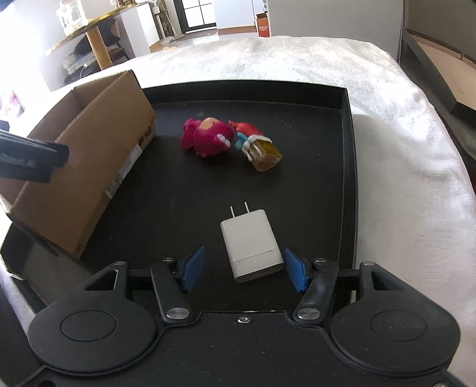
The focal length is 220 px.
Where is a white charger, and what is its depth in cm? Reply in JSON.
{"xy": [251, 246], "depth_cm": 13.8}
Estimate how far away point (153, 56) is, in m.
0.57
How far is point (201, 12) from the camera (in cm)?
224.9
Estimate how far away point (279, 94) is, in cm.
25.8
